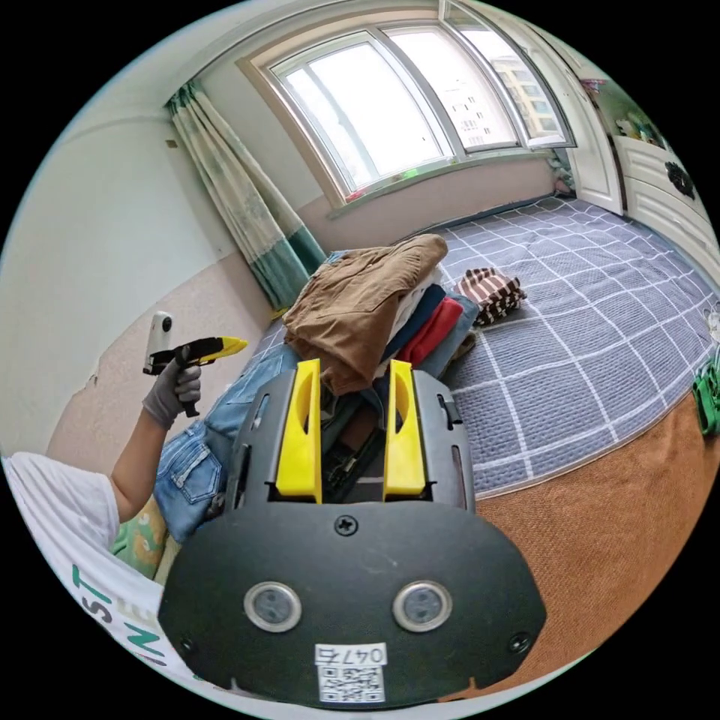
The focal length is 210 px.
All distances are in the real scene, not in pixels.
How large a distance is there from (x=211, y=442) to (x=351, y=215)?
158.3 cm

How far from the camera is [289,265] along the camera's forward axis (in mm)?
1321

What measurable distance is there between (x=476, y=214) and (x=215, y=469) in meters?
1.936

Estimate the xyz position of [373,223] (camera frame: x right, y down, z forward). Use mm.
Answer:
(80, -1032, 1344)

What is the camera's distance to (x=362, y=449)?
1.372 ft

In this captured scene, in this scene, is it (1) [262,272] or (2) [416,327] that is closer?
(2) [416,327]

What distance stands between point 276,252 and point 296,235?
184 millimetres

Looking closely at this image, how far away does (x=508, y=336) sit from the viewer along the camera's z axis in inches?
18.73

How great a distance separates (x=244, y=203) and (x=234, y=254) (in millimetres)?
399

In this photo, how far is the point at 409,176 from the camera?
1097 millimetres

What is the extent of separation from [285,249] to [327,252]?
1.196 ft

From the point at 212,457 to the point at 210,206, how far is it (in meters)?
1.725

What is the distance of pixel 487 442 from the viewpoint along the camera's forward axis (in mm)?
336

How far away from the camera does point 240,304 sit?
1.296 m

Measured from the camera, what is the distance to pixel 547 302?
1.575ft

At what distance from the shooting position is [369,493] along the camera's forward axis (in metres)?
0.367

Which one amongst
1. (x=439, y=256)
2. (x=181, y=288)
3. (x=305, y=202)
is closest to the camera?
(x=439, y=256)

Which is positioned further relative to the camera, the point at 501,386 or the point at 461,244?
the point at 461,244

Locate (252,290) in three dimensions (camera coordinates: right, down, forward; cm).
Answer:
(-83.2, -56.6, 142.0)

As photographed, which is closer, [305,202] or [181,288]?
[181,288]

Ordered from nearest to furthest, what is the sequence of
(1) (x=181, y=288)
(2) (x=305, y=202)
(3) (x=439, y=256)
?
1. (3) (x=439, y=256)
2. (1) (x=181, y=288)
3. (2) (x=305, y=202)

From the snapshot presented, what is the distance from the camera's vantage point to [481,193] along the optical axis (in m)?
1.068

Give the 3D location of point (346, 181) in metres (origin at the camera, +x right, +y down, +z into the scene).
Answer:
(-0.127, -1.452, 1.302)
